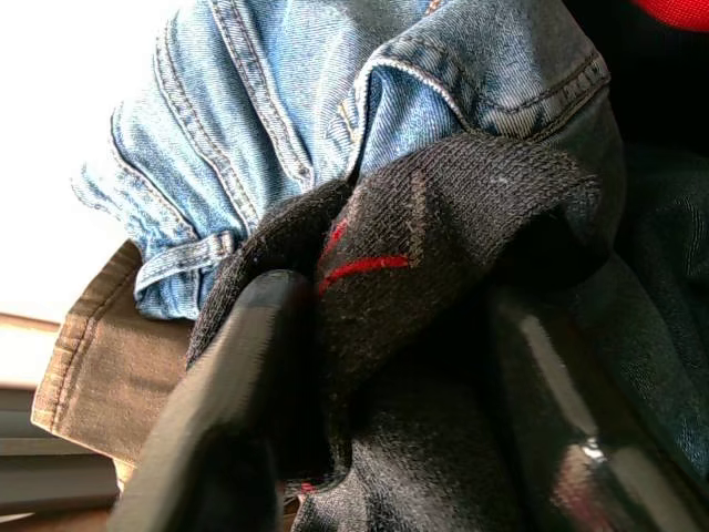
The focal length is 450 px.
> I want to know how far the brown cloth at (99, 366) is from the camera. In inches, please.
7.6
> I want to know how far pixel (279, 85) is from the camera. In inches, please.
6.5
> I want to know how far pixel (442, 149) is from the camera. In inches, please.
4.1
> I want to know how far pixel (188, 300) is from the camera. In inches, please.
7.8
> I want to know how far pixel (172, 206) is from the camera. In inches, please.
8.0
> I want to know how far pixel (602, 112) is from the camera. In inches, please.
5.0
